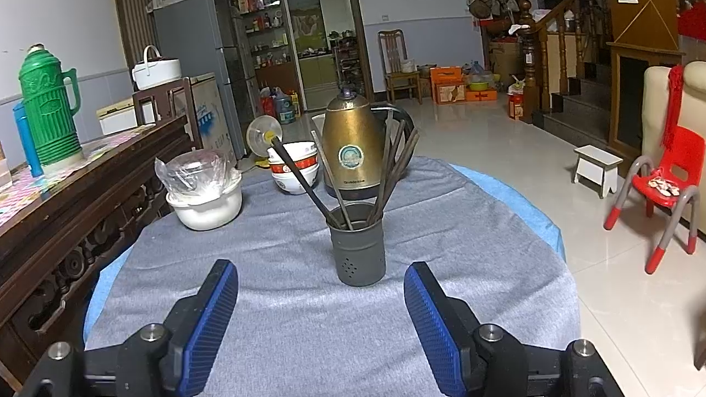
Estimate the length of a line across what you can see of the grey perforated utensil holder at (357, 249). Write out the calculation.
True size ≈ 12.1 cm
Edges: (354, 203), (361, 285)
Size in the image = √((361 − 354)² + (285 − 203)²) = 82 px
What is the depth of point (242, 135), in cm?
312.3
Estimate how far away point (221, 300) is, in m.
0.095
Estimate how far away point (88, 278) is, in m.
0.542
